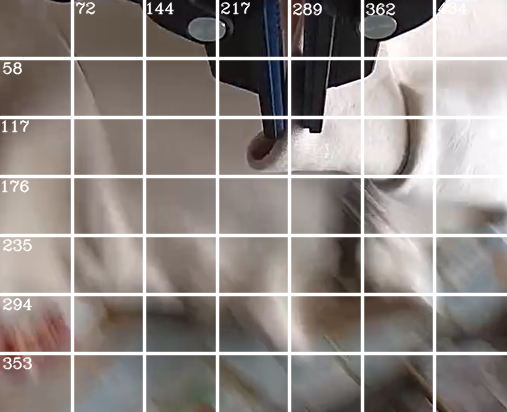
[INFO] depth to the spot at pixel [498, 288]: 58.4 centimeters
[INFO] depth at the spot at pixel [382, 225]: 38.3 centimeters
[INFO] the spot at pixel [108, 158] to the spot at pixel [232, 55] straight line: 19.4 centimeters
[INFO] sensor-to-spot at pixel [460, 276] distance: 52.5 centimeters
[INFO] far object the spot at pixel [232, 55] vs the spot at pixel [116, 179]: The spot at pixel [116, 179]
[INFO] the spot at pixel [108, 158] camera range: 27.1 centimeters
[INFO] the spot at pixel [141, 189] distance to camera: 28.9 centimeters
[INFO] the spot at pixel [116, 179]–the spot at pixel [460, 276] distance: 42.4 centimeters
